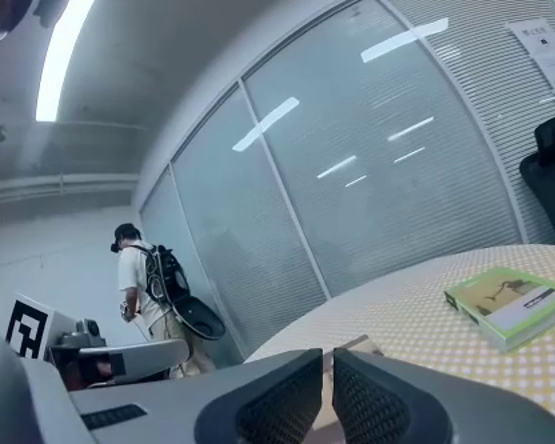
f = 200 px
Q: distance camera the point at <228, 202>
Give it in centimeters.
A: 154.3 cm
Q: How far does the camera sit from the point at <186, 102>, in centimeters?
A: 185.0 cm
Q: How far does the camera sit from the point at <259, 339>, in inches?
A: 58.8 in
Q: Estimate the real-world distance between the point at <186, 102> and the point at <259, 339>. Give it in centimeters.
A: 224.8 cm
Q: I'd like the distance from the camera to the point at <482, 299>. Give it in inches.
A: 9.0 in
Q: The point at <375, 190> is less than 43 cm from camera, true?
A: no
